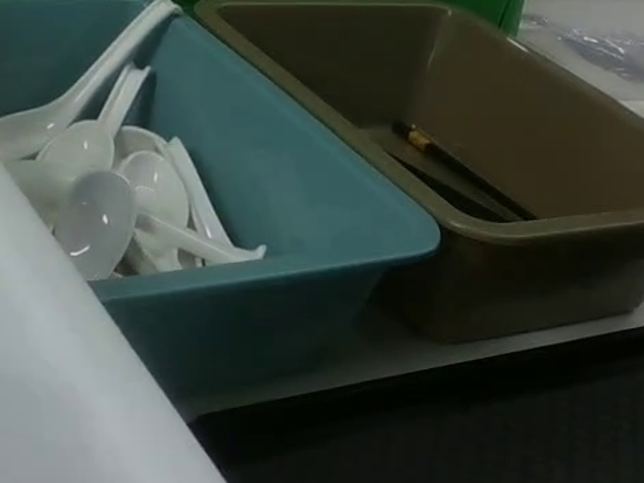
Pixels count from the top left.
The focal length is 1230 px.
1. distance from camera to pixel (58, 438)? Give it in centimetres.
34.8
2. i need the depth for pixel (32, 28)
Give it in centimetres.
70.8
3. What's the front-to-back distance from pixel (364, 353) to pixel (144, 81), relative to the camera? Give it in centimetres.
9.7
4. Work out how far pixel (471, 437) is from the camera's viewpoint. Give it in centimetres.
62.2
